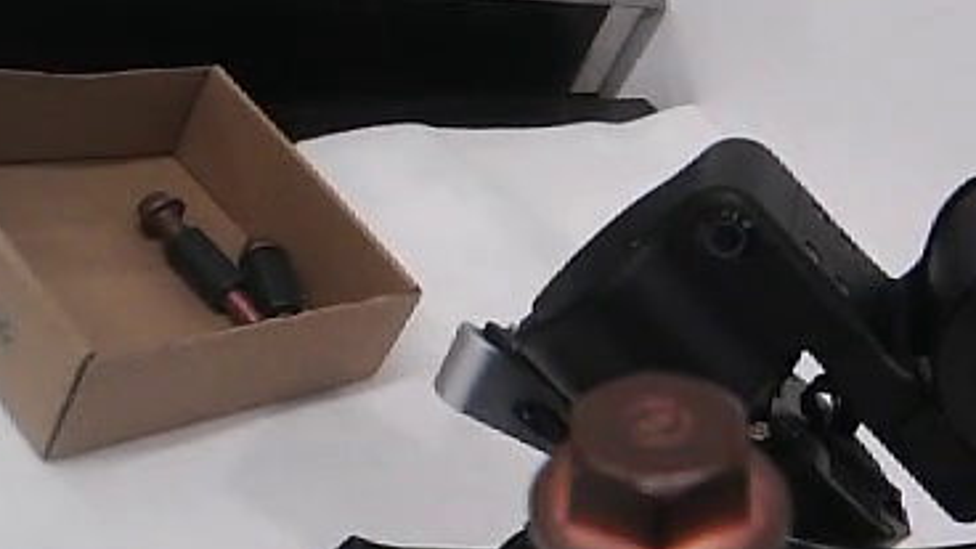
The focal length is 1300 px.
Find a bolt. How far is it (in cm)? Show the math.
Location: (661, 518)
Endpoints: (539, 471), (792, 499)
Size in pixels = sqrt((792 - 539)**2 + (499 - 471)**2) = 255 px
Actual size ~ 1.9 cm
Depth = focal length * actual size / size in pixels = 1300 * 1.9 / 255 = 9.7 cm
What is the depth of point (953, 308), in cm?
29.6
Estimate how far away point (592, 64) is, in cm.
92.8
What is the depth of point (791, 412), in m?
0.324
